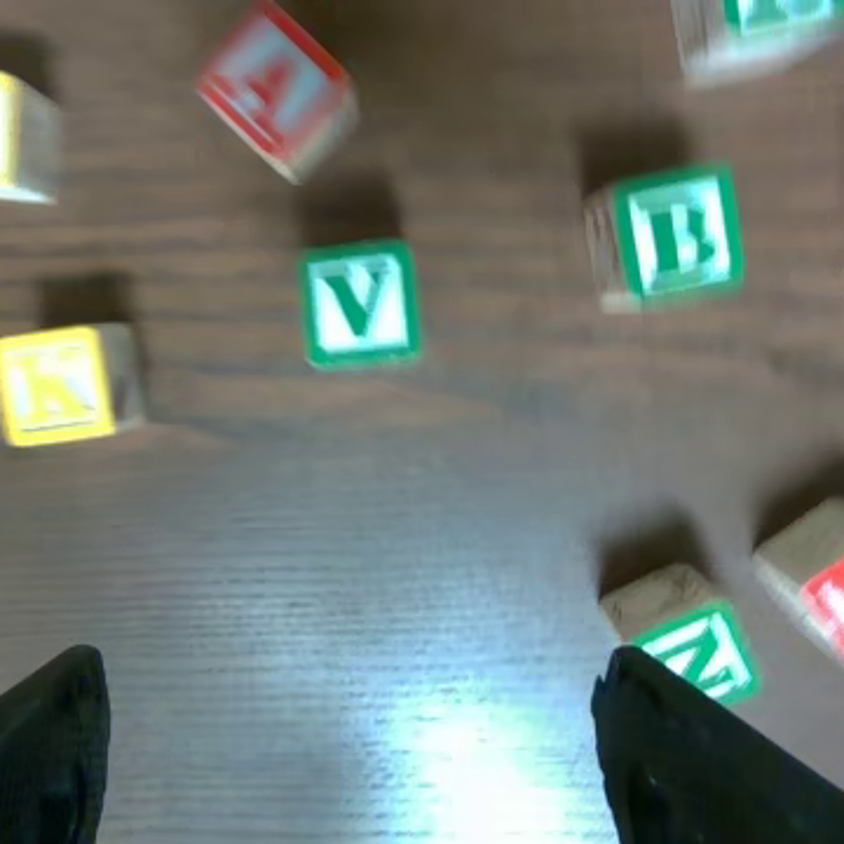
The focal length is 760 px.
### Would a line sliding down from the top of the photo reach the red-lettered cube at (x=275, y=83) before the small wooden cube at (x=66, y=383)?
Yes

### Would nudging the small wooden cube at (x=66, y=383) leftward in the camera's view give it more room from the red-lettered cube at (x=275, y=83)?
Yes

